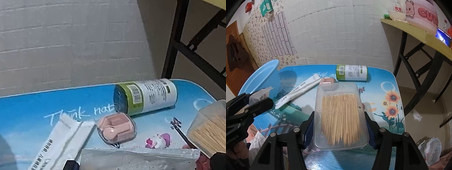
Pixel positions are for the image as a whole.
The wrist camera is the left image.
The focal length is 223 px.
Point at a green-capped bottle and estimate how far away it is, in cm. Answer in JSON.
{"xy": [145, 96], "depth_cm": 31.8}
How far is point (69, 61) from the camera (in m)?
0.826
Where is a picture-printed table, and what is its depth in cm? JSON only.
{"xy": [33, 110], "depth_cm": 32.9}
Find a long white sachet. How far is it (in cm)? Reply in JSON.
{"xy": [54, 154], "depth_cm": 25.4}
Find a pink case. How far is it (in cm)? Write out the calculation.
Position in the image: (116, 126)
Edge pixels: (99, 136), (133, 121)
Apparent size = sqrt((133 - 99)^2 + (136 - 121)^2) = 37 px
True size: about 4.7 cm
Distance = focal length * true size / apparent size = 223 * 4.7 / 37 = 28.3 cm
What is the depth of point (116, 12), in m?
0.763
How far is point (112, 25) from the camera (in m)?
0.791
